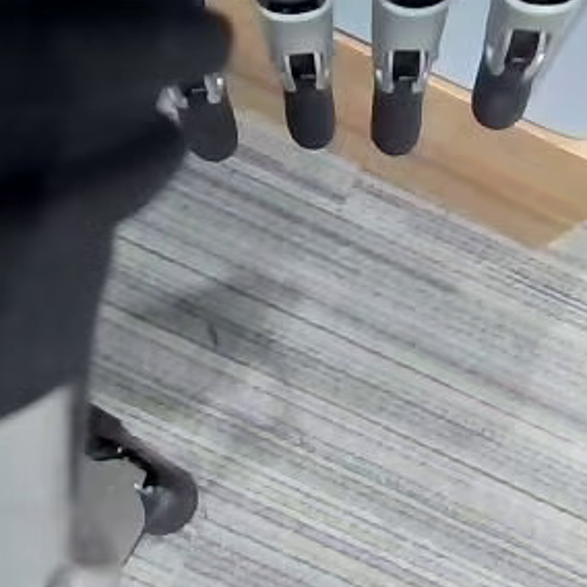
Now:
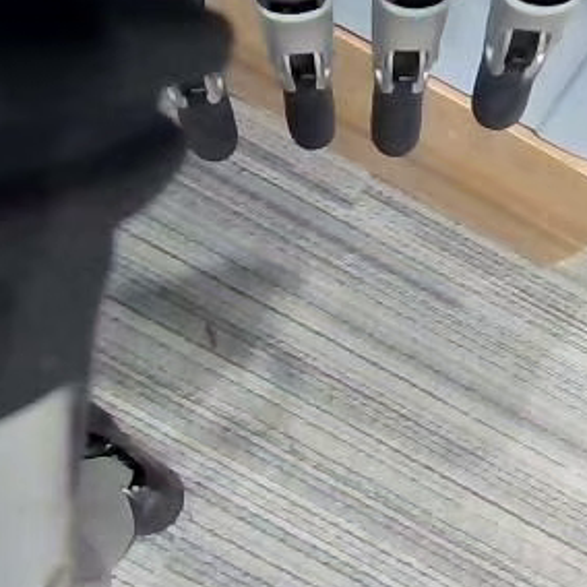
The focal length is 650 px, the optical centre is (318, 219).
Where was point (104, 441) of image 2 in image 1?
[114, 444]
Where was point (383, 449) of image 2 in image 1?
[392, 436]
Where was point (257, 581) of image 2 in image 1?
[276, 574]
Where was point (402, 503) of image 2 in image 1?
[413, 488]
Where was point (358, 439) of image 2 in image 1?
[366, 428]
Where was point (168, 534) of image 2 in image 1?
[184, 533]
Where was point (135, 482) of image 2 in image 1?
[148, 483]
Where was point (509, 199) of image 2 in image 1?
[498, 182]
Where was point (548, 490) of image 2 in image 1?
[556, 466]
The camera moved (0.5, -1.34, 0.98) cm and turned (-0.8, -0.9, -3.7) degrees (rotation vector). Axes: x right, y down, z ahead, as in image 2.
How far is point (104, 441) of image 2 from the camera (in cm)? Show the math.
Same point in image 1: (114, 444)
Lens distortion: small
With the camera's turn undone = (114, 444) rotated by (0.8, 0.9, 3.7) degrees = (112, 420)
Parallax in y = 420 - 441 = -21 px
Pixels from centre = 420 - 219 = 201 px
Depth = (focal length * move down - pixels from centre * move ahead) / parallax = (650 * (-1.34) - 201 * 0.98) / (-21) = (-871 - 196.98) / (-21) = -1067.98 / (-21) = 50.9 cm
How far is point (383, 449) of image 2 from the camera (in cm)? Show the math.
Same point in image 1: (392, 436)
Lens distortion: small
With the camera's turn undone = (392, 436) rotated by (0.8, 0.9, 3.7) degrees = (388, 431)
Parallax in y = 431 - 449 = -18 px
Pixels from centre = 431 - 219 = 212 px
Depth = (focal length * move down - pixels from centre * move ahead) / parallax = (650 * (-1.34) - 212 * 0.98) / (-18) = (-871 - 207.76) / (-18) = -1078.76 / (-18) = 59.9 cm
